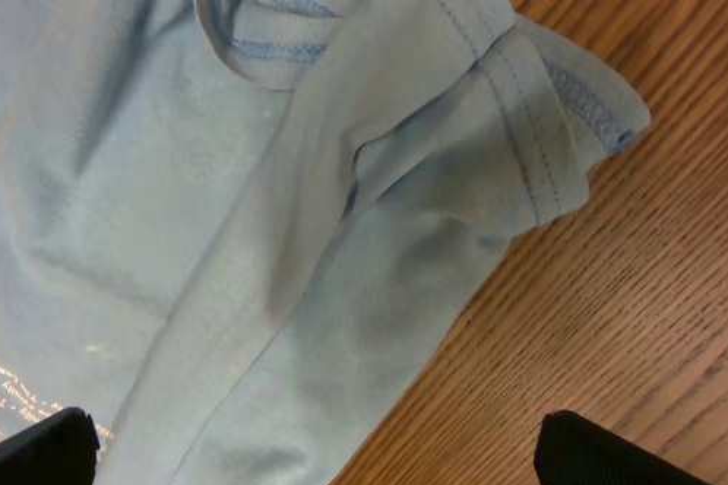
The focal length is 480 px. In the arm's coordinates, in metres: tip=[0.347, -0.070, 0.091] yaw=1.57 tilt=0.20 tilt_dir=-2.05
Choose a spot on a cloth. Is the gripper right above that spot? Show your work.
Cloth: at (198, 196)
Going straight down, the gripper lands at: (361, 268)
Offset right in the picture ≈ -0.067 m
Offset up in the picture ≈ 0.025 m
Picture right, in the arm's axes = (cos(yaw), sin(yaw)) = (cos(1.57), sin(1.57)) = (0.001, 1.000)
Picture up, in the arm's axes = (-sin(yaw), cos(yaw)) = (-1.000, 0.001)
Move = offset right × picture right + offset up × picture up = -0.067 × (0.001, 1.000) + 0.025 × (-1.000, 0.001) = (-0.025, -0.067) m
New position = tip + move = (0.347, -0.070) + (-0.025, -0.067) = (0.322, -0.137) m
Length of the move = √((-0.025)² + (-0.067)²) = 0.072 m
Lined up (within 0.02 m)? 0.072 ≥ 0.02, so no
